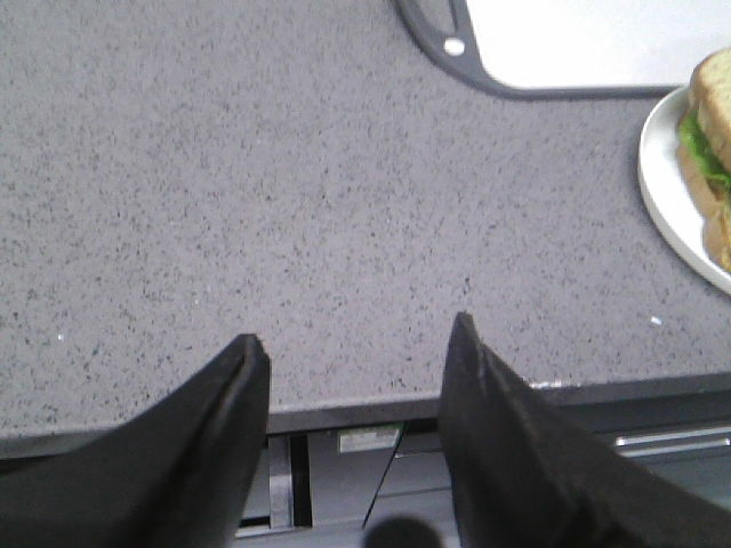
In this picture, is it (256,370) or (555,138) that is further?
(555,138)

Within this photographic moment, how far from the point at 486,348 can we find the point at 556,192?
0.269 meters

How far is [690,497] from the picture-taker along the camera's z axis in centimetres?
6.7

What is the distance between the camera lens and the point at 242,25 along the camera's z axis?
421 mm

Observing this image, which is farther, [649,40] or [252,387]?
[649,40]

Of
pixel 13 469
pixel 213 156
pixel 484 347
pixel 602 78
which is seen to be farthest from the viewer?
pixel 602 78

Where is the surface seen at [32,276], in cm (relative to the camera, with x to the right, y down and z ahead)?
(-17.9, 1.5, 30.3)

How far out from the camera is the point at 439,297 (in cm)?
30.9

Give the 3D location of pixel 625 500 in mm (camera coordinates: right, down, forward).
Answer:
(30, 29, 66)

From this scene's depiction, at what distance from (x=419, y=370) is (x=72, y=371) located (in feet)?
0.564

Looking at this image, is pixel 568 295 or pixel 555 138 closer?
pixel 568 295

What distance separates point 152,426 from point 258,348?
0.107 feet

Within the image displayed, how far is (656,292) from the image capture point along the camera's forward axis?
12.48 inches

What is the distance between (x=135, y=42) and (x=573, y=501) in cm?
42.7

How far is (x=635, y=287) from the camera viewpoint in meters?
0.318

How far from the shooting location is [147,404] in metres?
0.278

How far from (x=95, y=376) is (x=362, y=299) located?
0.138 meters

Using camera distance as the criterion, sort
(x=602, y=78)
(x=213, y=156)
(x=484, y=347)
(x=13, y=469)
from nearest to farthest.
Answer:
(x=484, y=347), (x=13, y=469), (x=213, y=156), (x=602, y=78)

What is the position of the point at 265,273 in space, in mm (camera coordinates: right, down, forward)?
(-56, 14, 311)

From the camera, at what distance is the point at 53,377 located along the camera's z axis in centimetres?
27.6

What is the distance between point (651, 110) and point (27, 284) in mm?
408

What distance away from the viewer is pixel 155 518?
0.067 metres

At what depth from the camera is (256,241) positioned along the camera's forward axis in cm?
32.2
